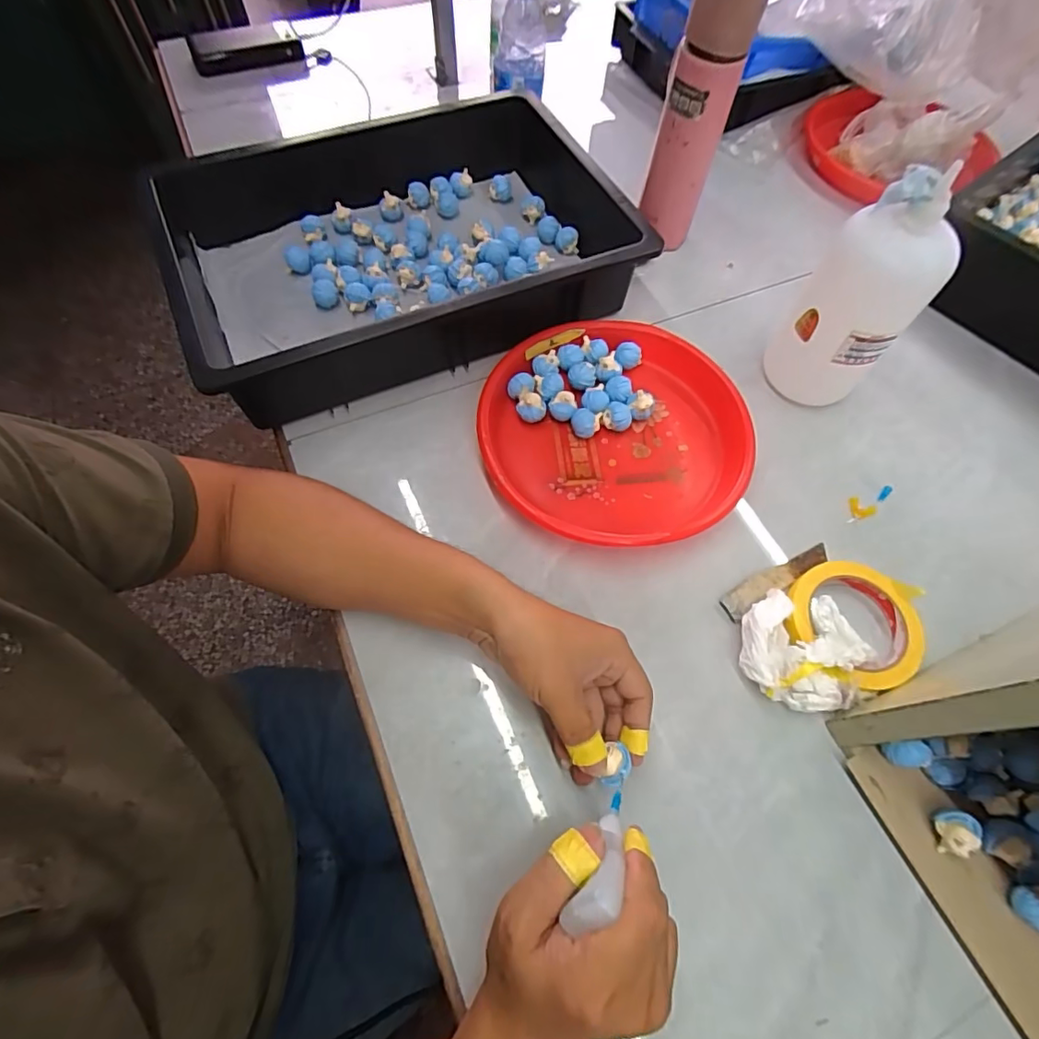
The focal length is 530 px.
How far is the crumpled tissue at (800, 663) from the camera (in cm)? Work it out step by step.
Edge pixels: (739, 654), (877, 654)
Real size ≈ 10.9 cm
Size in the image = 877 − 739 = 138 px
Depth = focal length × real size / size in the image = 530 × 10.9 / 138 = 41.9 cm
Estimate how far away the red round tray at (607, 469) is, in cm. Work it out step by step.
Edge pixels: (476, 433), (755, 435)
Real size ≈ 27.1 cm
Size in the image = √((755 − 476)² + (435 − 433)²) = 279 px
Depth = focal length × real size / size in the image = 530 × 27.1 / 279 = 51.5 cm
